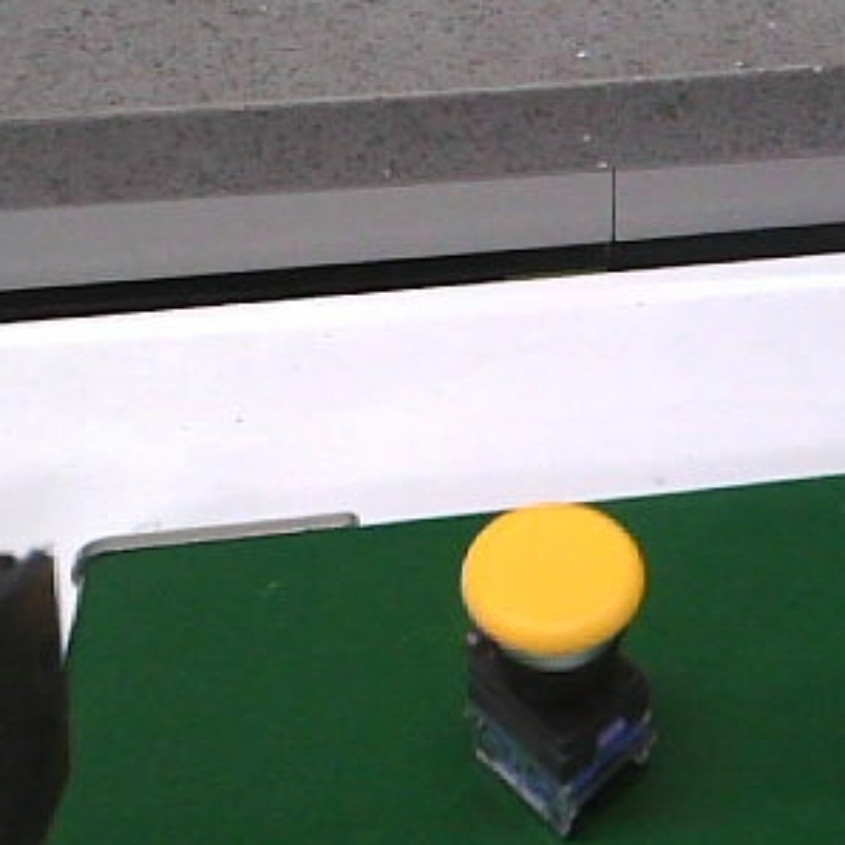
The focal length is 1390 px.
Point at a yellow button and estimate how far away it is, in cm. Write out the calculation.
Position in the image: (554, 574)
Endpoints: (463, 581), (645, 581)
Apparent span = 645 - 463 = 182 px
True span ≈ 3.7 cm
Depth = focal length · true span / apparent span = 1390 · 3.7 / 182 = 28.3 cm
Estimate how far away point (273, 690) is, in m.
0.36
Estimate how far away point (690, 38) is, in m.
0.54
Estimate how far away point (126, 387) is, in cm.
54.0
